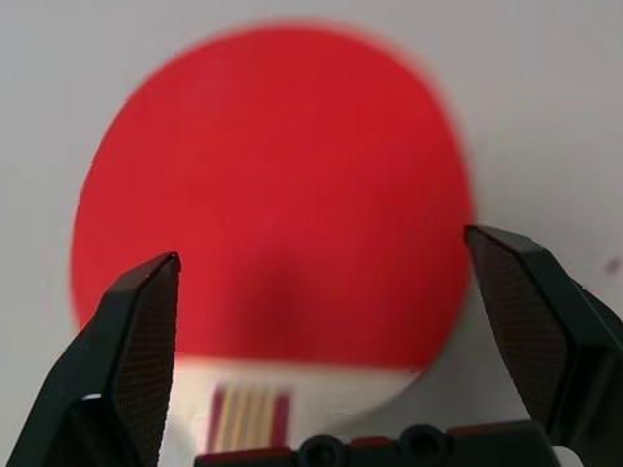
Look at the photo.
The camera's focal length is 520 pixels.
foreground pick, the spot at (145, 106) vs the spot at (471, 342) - The spot at (471, 342)
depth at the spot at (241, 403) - 0.197 m
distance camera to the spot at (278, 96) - 0.239 m
